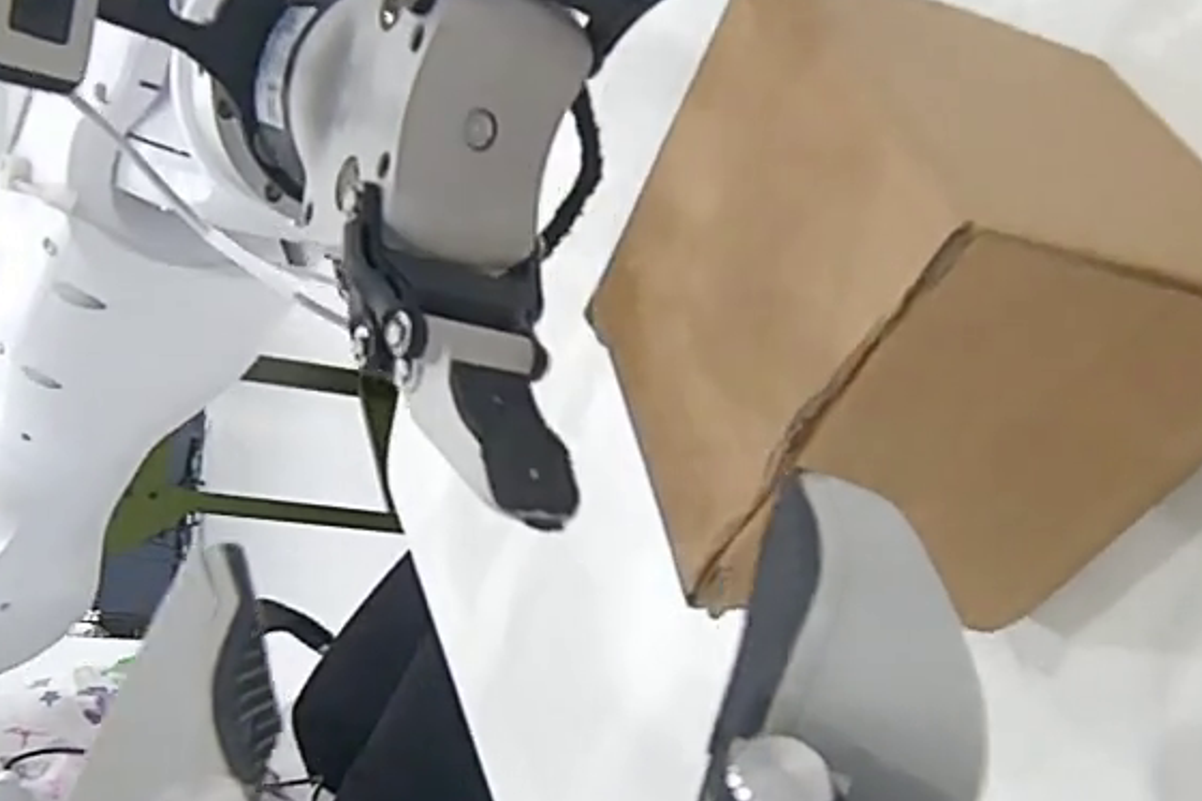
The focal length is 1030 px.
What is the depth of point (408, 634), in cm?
85.4
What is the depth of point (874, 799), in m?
0.088
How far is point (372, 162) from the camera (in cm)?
21.9
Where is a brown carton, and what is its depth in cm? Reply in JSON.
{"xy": [915, 252], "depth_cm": 13.2}
